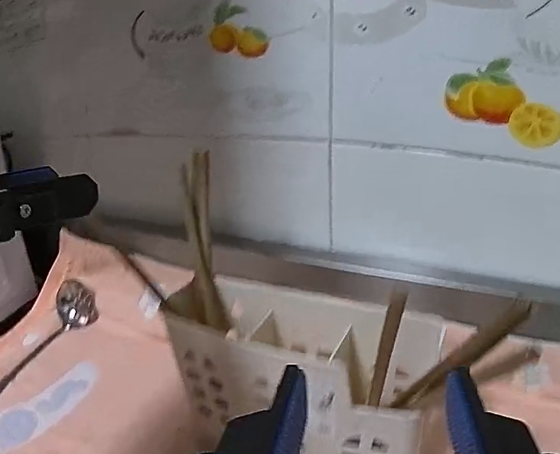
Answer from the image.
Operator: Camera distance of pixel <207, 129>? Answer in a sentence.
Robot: Its depth is about 18.7 inches.
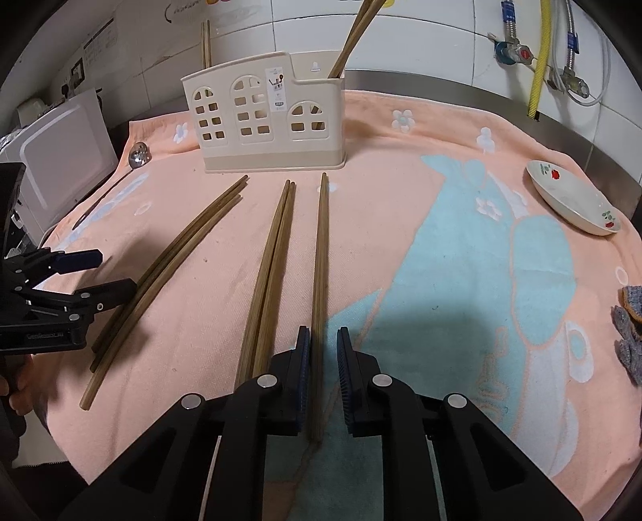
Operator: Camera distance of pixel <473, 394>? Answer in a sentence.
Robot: Its depth is about 3.9 inches.
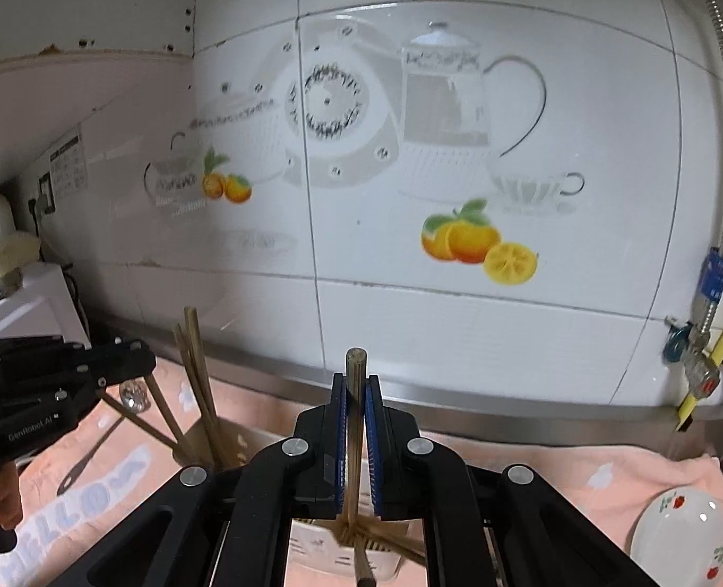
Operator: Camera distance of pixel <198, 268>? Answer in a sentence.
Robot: Its depth is about 14.1 inches.
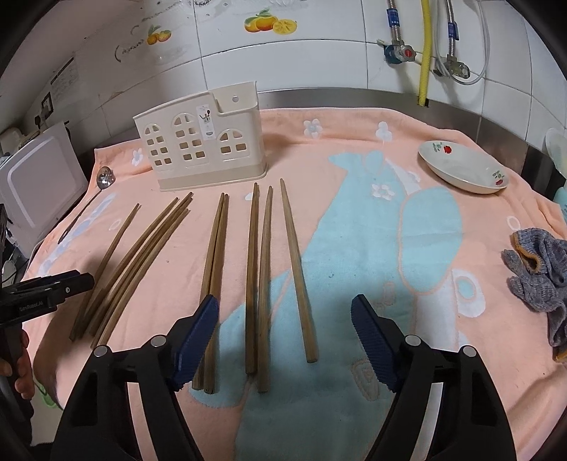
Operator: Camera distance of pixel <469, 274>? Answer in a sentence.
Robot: Its depth is about 6.0 inches.
